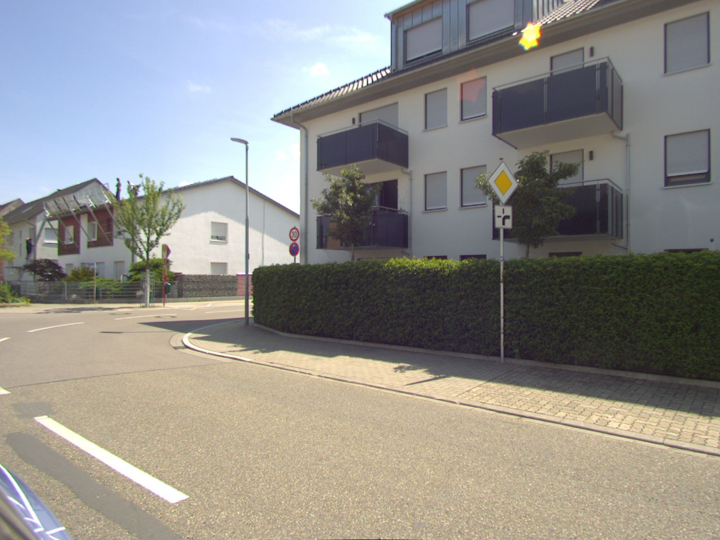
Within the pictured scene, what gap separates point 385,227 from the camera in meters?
14.7

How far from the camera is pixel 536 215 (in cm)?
860

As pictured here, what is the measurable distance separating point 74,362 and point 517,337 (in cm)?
810

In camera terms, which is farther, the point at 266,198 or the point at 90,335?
the point at 266,198

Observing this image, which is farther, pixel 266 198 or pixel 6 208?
pixel 6 208

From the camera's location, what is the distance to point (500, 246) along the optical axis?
534 inches

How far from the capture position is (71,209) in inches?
1281

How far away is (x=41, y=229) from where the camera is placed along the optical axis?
42303 mm

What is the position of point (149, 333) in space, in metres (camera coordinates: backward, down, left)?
(-13.90, 1.88, 6.40)

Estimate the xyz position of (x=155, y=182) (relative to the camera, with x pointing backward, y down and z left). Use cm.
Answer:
(-2470, -461, 1109)

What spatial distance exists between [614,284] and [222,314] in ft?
57.7

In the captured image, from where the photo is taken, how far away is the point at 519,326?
8.11 metres

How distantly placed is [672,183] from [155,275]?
86.8 ft

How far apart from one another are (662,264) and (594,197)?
408 centimetres

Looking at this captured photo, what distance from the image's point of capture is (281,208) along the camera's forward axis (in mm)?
37282

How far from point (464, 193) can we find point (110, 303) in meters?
21.4

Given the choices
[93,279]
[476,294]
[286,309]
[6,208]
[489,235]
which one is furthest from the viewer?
[6,208]

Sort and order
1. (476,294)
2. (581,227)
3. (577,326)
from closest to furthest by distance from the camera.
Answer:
(577,326)
(476,294)
(581,227)

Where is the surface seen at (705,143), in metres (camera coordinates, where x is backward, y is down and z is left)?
(-10.44, -2.93, -8.26)

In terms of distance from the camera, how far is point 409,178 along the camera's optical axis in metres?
15.8

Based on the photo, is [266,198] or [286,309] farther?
[266,198]

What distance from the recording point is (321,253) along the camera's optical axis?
61.0ft

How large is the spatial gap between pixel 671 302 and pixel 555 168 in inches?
135
